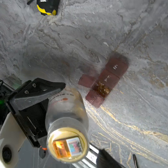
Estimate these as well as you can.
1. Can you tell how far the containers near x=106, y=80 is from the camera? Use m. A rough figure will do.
Estimated at 0.34 meters.
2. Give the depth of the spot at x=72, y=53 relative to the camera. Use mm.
Maybe 390 millimeters.
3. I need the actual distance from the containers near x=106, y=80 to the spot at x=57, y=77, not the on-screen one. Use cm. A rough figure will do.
The distance is about 15 centimeters.
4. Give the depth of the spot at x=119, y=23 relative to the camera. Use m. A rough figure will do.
Close to 0.34 meters.
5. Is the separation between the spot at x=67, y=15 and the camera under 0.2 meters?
no
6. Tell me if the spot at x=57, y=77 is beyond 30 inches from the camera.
no
